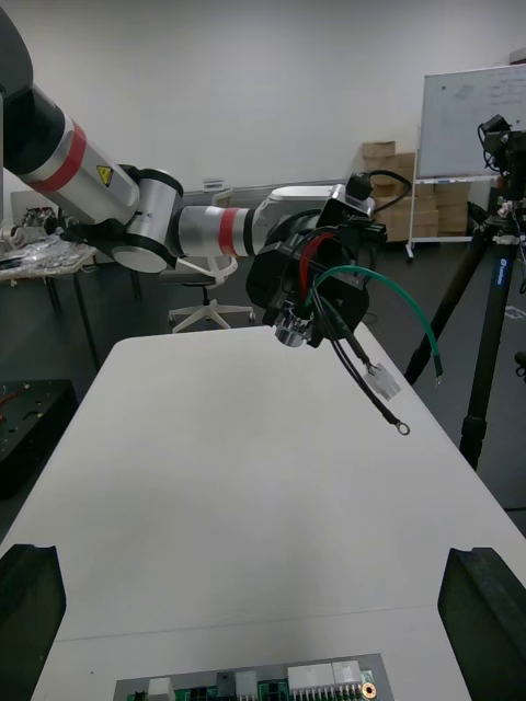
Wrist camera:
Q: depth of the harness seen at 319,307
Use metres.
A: 0.41 meters
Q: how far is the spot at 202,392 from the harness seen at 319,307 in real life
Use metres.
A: 0.60 meters
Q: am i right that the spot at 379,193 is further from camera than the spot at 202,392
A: yes
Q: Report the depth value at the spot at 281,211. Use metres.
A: 0.52 meters
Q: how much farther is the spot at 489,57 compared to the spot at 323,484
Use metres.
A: 3.63 meters
